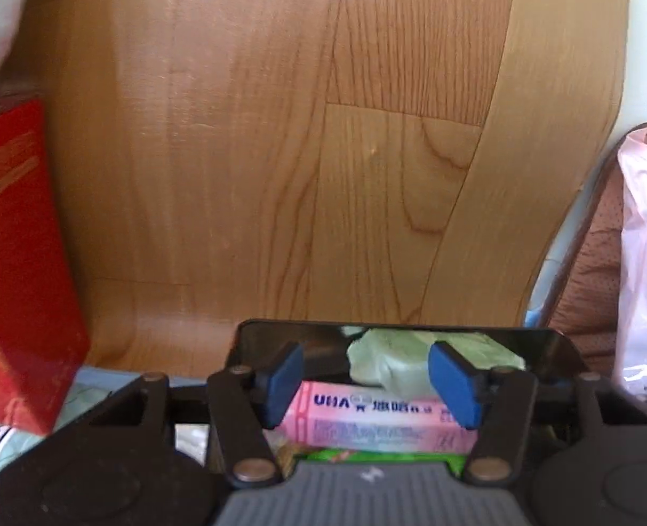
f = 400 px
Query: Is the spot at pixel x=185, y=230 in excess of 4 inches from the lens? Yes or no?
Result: Yes
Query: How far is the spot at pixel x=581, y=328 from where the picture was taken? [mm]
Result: 287
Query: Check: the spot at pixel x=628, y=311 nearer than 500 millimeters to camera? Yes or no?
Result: Yes
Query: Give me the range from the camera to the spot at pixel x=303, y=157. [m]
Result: 0.221
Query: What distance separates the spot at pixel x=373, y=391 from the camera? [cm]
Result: 17.8
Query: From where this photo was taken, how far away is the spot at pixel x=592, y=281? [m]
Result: 0.265
